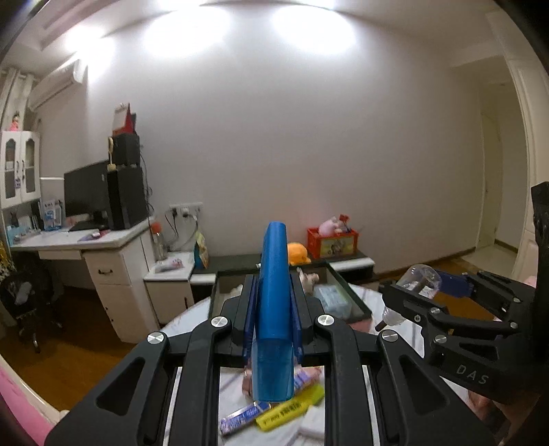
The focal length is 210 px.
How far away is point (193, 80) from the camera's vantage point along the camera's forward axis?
1.152m

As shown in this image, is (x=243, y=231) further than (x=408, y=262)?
No

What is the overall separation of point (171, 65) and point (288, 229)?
1.529m

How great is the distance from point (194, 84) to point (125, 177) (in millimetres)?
785

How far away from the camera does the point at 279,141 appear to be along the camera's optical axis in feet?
4.418

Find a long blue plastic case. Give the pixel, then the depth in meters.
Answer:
(273, 298), 0.092 meters

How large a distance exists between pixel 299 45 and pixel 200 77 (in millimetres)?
782

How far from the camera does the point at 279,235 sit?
12.4 cm

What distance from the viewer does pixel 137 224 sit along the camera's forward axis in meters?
1.125

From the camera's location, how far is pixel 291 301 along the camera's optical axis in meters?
0.094

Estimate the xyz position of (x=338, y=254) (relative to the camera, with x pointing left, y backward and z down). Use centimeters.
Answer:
(-47.2, -137.0, 19.0)

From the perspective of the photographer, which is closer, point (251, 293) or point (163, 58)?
point (251, 293)

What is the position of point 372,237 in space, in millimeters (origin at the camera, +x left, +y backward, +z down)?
(-871, -1632, 98)

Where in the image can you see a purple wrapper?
(244, 417)

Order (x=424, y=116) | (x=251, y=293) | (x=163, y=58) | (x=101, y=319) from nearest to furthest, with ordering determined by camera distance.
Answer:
(x=251, y=293) < (x=163, y=58) < (x=101, y=319) < (x=424, y=116)

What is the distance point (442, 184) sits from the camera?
5.331 ft

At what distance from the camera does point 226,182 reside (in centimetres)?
136.9

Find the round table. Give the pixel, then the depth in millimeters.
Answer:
[192,316], 396 millimeters

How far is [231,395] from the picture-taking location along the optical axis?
22.0cm

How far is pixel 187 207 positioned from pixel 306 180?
84.6cm
